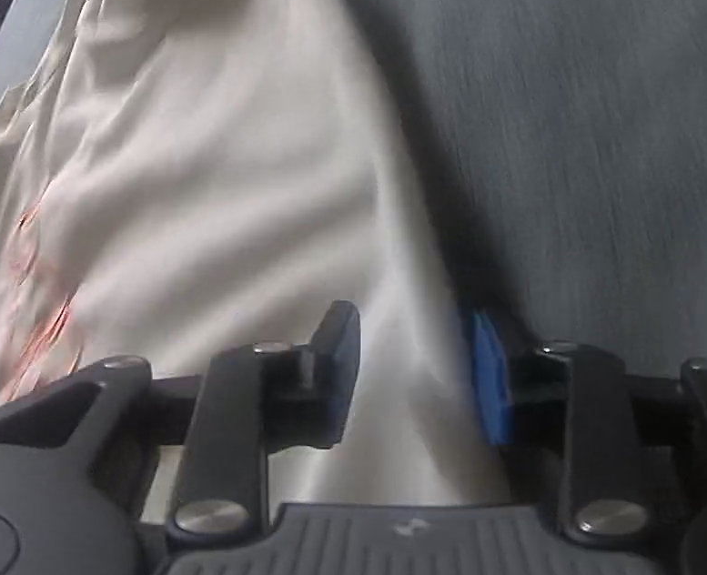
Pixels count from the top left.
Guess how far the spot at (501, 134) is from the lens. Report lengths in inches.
Depth: 5.5 in.
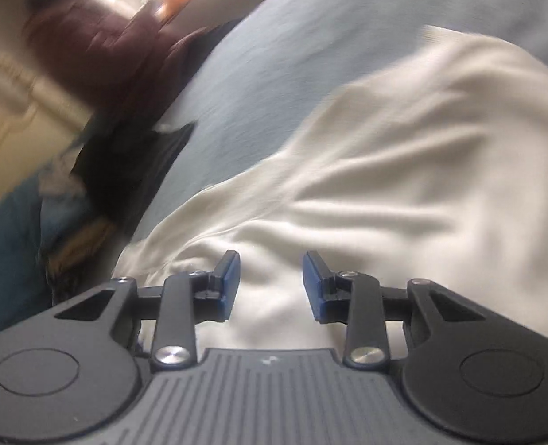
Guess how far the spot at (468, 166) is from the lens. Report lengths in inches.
Depth: 6.2 in.
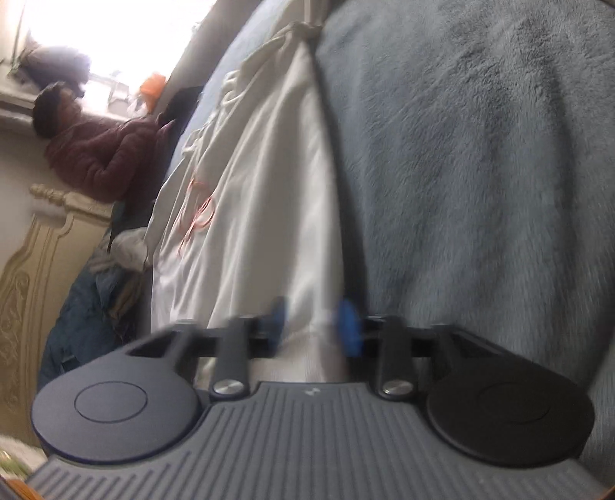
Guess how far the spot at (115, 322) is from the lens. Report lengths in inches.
Depth: 25.7 in.
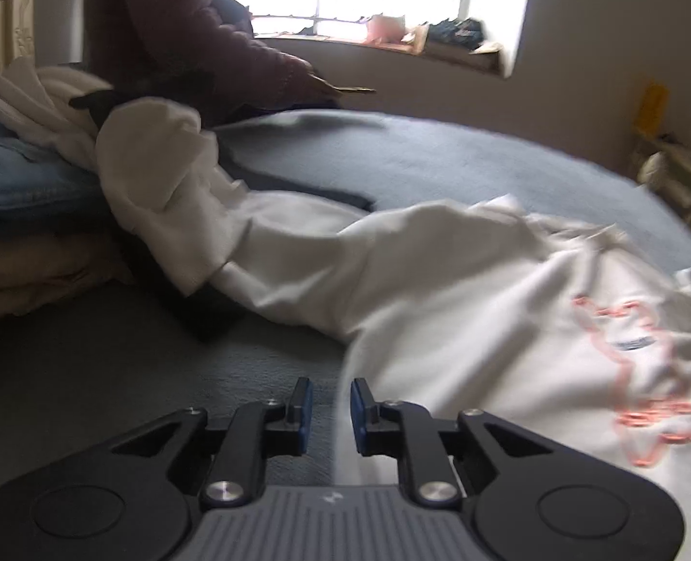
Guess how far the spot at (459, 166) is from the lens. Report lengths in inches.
Depth: 19.4 in.
